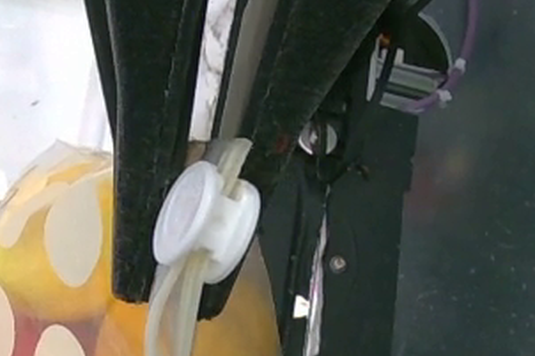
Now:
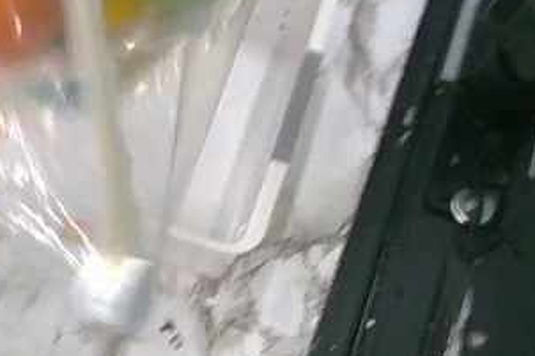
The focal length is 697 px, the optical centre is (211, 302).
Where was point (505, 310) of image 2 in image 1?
[361, 232]
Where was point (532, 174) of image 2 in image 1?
[368, 99]
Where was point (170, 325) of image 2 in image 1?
hidden
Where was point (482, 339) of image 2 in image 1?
[342, 262]
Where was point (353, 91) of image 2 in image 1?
hidden
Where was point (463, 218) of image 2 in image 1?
[310, 150]
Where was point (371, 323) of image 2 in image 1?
hidden
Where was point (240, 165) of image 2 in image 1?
[86, 126]
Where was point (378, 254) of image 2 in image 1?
hidden
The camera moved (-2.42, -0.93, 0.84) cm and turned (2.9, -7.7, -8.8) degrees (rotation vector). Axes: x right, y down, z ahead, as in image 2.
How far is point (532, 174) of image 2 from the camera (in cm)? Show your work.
Same point in image 1: (368, 99)
Lens distortion: small
Corrected for the turn = (368, 99) rotated by (-2.9, 7.7, 8.8) degrees = (495, 163)
Parallax in x = 495 − 532 = -37 px
Pixels from centre = 495 − 211 = 284 px
Depth = (focal length × move right − pixels from centre × move ahead) / parallax = (697 × (-2.42) − 284 × 0.84) / (-37) = (-1686.74 − 238.56) / (-37) = -1925.3 / (-37) = 52.0 cm
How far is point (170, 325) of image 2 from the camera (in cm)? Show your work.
Same point in image 1: hidden, so can't triangulate
Depth ≈ 46.1 cm
